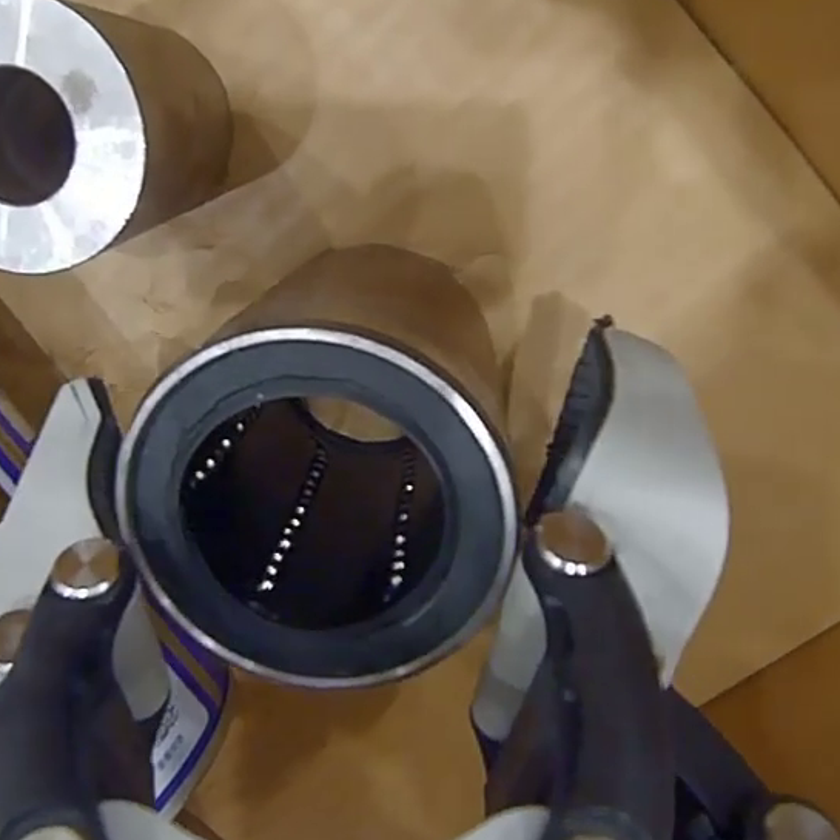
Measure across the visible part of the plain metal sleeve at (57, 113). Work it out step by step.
Real size ~ 3.7 cm
Opposite edges: (13, 272), (88, 6)
Size in the image = sqrt((88 - 13)**2 + (272 - 6)**2) = 276 px
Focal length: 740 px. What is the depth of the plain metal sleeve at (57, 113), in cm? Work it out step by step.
Depth = focal length * real size / size in the image = 740 * 3.7 / 276 = 9.9 cm
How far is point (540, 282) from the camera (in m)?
0.15
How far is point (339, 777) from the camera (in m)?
0.20
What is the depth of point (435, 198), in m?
0.14
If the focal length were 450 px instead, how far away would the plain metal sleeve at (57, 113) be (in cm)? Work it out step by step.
Depth = focal length * real size / size in the image = 450 * 3.7 / 276 = 6.0 cm
